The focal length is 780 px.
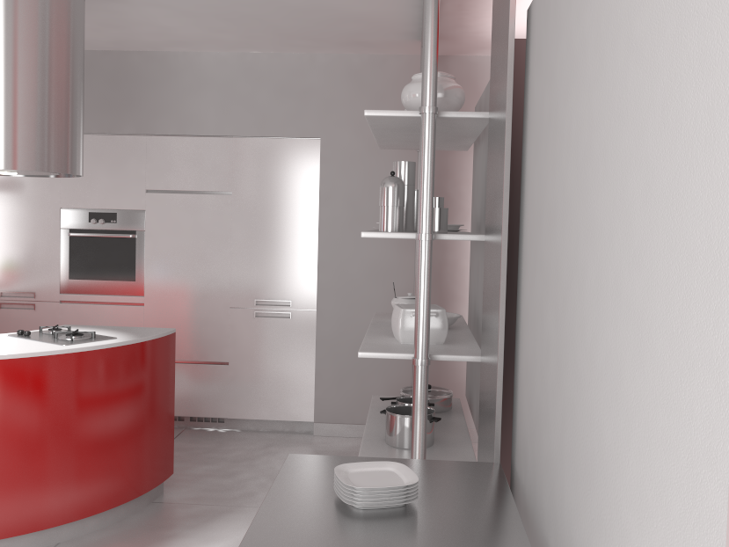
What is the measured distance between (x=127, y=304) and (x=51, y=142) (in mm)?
2249

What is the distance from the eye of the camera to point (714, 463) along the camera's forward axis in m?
0.93

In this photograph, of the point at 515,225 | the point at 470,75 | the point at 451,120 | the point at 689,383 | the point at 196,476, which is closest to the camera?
the point at 689,383

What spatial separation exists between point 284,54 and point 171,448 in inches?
105

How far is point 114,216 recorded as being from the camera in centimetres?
539

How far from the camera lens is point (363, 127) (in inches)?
206

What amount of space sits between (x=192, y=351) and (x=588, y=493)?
418 cm

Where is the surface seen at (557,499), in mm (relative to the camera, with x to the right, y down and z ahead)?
(461, 539, 1867)

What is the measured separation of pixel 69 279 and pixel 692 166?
5064 millimetres

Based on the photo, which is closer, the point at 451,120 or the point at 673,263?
the point at 673,263

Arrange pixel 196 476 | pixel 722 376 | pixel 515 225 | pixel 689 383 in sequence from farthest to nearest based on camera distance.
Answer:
pixel 196 476 > pixel 515 225 > pixel 689 383 > pixel 722 376

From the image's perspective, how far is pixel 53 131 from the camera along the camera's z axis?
3347mm

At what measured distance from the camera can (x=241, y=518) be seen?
3869 millimetres

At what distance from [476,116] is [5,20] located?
1976mm

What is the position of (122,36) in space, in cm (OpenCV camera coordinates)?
(-152, -149, 489)

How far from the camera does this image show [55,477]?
11.3 feet

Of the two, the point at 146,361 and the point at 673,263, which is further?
the point at 146,361

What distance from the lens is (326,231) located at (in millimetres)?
5298

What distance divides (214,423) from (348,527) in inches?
142

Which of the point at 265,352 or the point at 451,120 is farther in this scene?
the point at 265,352

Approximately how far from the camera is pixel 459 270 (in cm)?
526

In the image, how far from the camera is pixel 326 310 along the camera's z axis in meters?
5.33

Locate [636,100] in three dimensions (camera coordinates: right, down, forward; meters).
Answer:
(0.45, -0.29, 1.29)
